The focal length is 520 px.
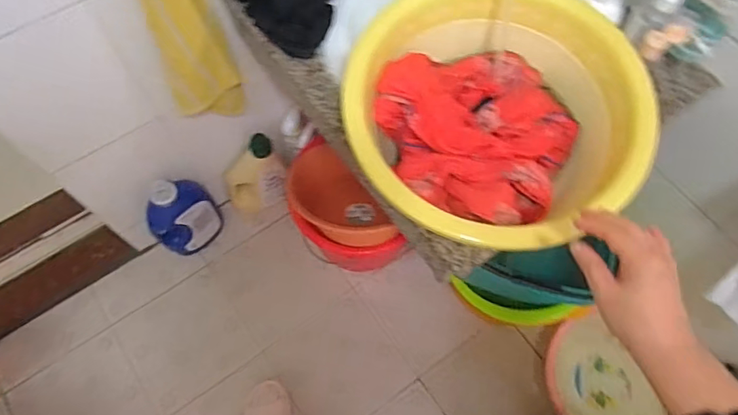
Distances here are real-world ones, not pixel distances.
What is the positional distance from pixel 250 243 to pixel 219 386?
0.397m

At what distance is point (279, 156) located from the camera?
1456 millimetres

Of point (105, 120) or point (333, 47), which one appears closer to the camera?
point (333, 47)

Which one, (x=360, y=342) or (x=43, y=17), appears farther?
(x=360, y=342)

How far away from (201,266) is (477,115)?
41.44 inches

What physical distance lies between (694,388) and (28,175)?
181.2cm

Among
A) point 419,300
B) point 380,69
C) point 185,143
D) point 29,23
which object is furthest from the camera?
point 419,300

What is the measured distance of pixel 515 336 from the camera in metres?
1.433

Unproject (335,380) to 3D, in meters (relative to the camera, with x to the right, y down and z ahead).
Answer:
(-0.090, 0.471, 1.408)

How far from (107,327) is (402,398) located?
33.34 inches

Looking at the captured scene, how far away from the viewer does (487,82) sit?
74.9 cm

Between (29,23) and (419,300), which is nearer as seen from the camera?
(29,23)

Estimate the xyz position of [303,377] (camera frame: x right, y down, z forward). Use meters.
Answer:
(-0.176, 0.458, 1.396)

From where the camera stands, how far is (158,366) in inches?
55.96

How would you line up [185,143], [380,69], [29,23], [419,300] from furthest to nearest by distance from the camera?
1. [419,300]
2. [185,143]
3. [29,23]
4. [380,69]

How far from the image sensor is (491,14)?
74.2 centimetres

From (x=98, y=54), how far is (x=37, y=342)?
2.931ft

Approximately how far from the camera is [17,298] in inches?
57.02

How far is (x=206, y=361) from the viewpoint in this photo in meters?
1.419

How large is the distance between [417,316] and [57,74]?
1.033 m

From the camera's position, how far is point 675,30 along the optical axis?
71.9 cm

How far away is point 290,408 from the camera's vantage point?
4.451ft

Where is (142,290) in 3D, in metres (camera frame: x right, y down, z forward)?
(-0.651, 0.238, 1.490)
